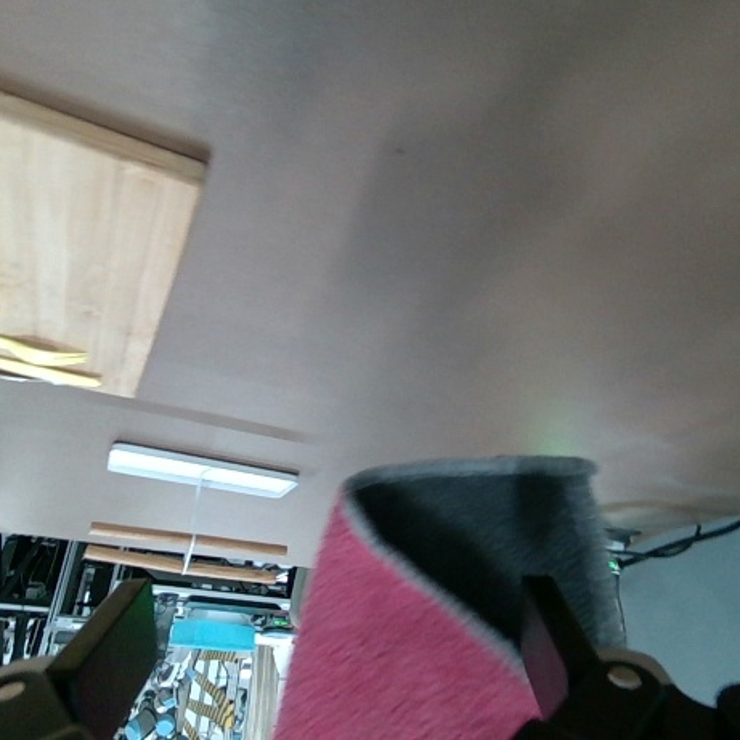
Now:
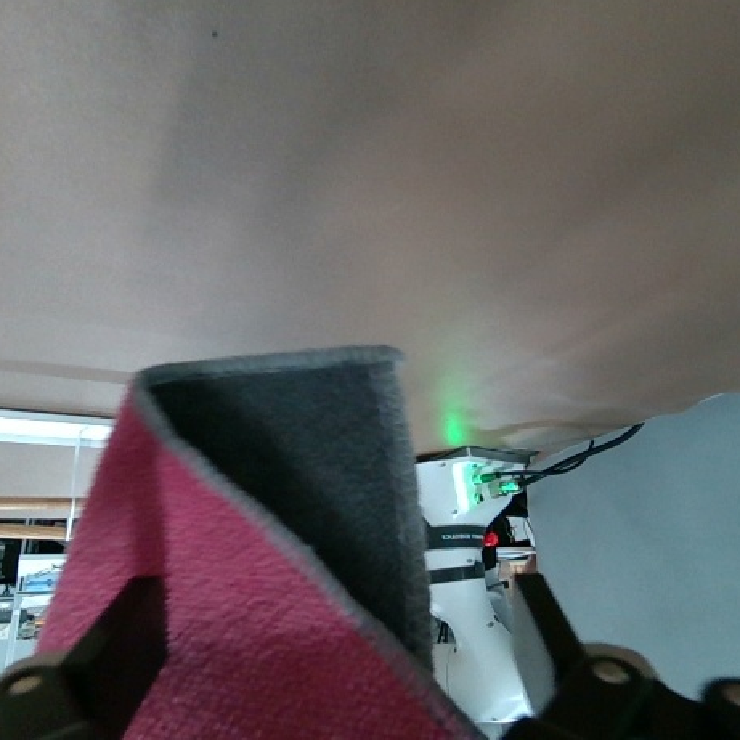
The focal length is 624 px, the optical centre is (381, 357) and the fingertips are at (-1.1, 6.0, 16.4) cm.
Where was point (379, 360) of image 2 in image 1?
[573, 473]
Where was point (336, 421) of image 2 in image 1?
[530, 521]
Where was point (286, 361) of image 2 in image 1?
[479, 467]
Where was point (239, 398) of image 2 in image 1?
[436, 497]
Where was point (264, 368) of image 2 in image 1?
[458, 472]
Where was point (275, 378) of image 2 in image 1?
[469, 480]
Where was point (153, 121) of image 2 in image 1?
[333, 217]
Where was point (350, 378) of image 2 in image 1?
[544, 486]
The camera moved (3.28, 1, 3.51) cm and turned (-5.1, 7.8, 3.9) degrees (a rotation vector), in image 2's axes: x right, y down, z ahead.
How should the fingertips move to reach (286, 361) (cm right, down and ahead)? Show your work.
Match in image 1: (479, 467)
Lens distortion: small
With the camera's turn undone = (479, 467) rotated by (5.1, -7.8, -3.9) degrees = (398, 406)
Shift in x = 398 - 286 = 112 px
Pixels from centre = 398 - 381 = 17 px
Depth = (focal length * move right - pixels from centre * move ahead) / shift = (624 * 3.28 - 17 * 3.51) / 112 = (2046.72 - 59.67) / 112 = 1987.05 / 112 = 17.7 cm
Right of the camera = (x - centre x) * depth / focal length = (286 - 381) * 17.7 / 624 = -2.7 cm
Down from the camera = (y - centre y) * depth / focal length = (361 - 357) * 17.7 / 624 = 0.1 cm
Offset = (right, down, depth) - fingertips = (-2.7, 0.1, 17.7) - (-1.1, 6.0, 16.4) = (-1.6, -5.9, 1.3) cm
Would the fingertips close on that exact spot? no
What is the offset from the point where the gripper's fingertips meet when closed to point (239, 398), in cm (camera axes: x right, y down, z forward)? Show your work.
Match in image 1: (436, 497)
Lens distortion: small
With the camera's turn undone = (436, 497) rotated by (5.1, -7.8, -3.9) degrees = (358, 438)
Shift in x = 358 - 239 = 119 px
Pixels from centre = 358 - 381 = -23 px
Depth = (focal length * move right - pixels from centre * move ahead) / shift = (624 * 3.28 - (-23) * 3.51) / 119 = (2046.72 - (-80.73)) / 119 = 2127.45 / 119 = 17.9 cm
Right of the camera = (x - centre x) * depth / focal length = (239 - 381) * 17.9 / 624 = -4.1 cm
Down from the camera = (y - centre y) * depth / focal length = (398 - 357) * 17.9 / 624 = 1.2 cm
Offset = (right, down, depth) - fingertips = (-4.1, 1.2, 17.9) - (-1.1, 6.0, 16.4) = (-3.0, -4.8, 1.5) cm
Would the fingertips close on that exact spot? no
